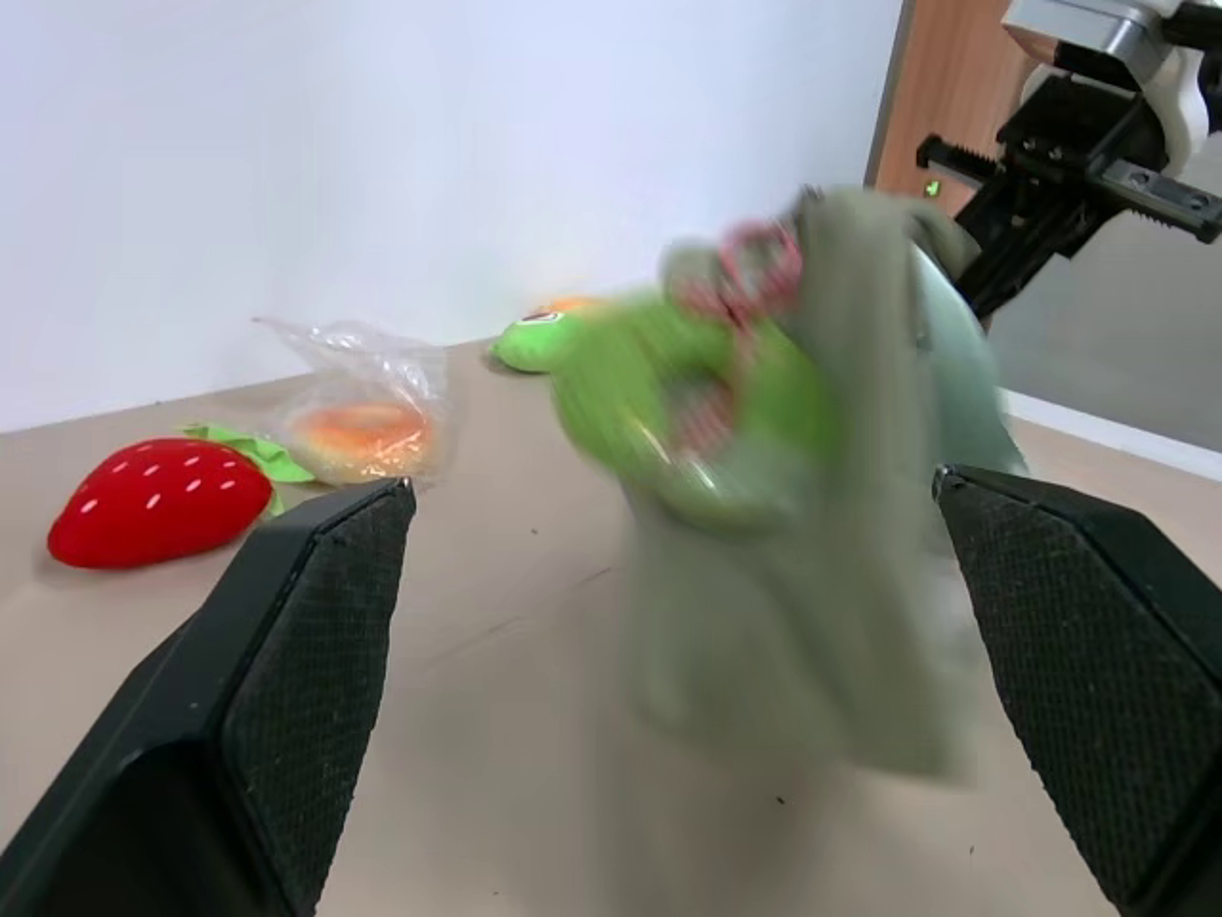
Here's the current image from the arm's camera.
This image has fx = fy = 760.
How wide does the red strawberry toy at pixel (159, 503) measure?
[A] 39 mm
[B] 70 mm
-> B
I'd like the distance from the camera to the red strawberry toy at pixel (159, 503).
[A] 186 mm
[B] 402 mm
[C] 86 mm
[D] 867 mm
-> B
how far the red strawberry toy at pixel (159, 503) from the green plush keychain at pixel (688, 394)
[A] 176 mm
[B] 91 mm
[C] 47 mm
[D] 341 mm
-> D
